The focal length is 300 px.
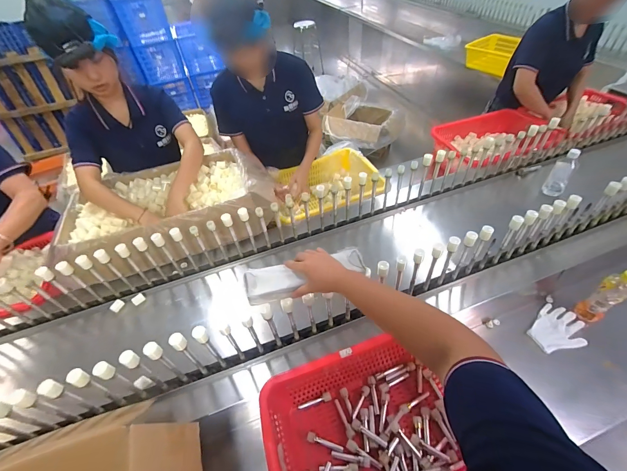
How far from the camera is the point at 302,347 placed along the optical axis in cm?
82.0

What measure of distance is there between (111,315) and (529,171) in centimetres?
153.7

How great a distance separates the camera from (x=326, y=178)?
1409 millimetres

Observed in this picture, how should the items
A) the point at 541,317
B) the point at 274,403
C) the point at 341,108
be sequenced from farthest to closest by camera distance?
the point at 341,108 → the point at 541,317 → the point at 274,403

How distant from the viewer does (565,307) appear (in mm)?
974

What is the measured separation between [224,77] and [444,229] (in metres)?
1.016

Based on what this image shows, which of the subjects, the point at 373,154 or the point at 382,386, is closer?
the point at 382,386

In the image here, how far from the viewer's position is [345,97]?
270.3cm

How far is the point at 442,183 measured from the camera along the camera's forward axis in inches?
43.34

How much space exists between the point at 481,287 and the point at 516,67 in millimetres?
1050

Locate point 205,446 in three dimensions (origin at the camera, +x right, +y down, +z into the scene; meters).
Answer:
(-0.286, 0.560, 0.798)

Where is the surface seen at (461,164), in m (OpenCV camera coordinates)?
(0.524, -0.252, 1.067)

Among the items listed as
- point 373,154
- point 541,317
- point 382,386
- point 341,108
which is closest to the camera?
point 382,386

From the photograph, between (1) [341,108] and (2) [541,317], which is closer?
(2) [541,317]

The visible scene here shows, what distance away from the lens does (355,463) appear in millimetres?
722

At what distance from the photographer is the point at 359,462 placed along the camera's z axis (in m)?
0.725

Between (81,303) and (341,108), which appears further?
(341,108)

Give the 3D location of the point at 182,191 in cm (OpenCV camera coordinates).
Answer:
(-45.9, -15.6, 105.7)

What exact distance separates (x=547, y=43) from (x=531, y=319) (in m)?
1.164

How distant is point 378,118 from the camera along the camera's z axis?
246.1 cm

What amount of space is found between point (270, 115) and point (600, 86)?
1859 mm

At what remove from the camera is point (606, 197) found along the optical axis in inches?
34.23

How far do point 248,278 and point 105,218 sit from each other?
0.679m
